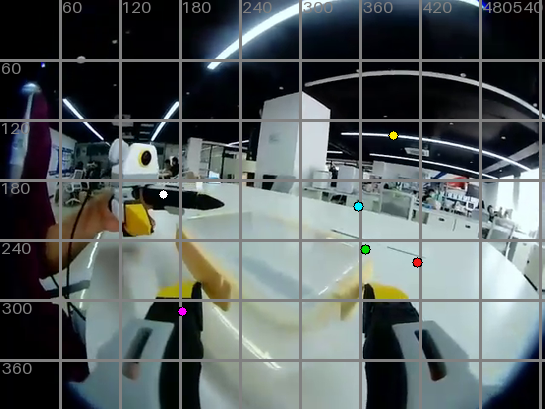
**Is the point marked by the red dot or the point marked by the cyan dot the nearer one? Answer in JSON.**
{"estimate": "point marked by the red dot"}

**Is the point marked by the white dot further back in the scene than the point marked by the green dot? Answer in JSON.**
{"estimate": false}

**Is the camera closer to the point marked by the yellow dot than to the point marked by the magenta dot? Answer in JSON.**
{"estimate": false}

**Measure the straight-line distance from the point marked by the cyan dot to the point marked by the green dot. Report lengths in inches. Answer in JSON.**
{"estimate_in": 84.8}

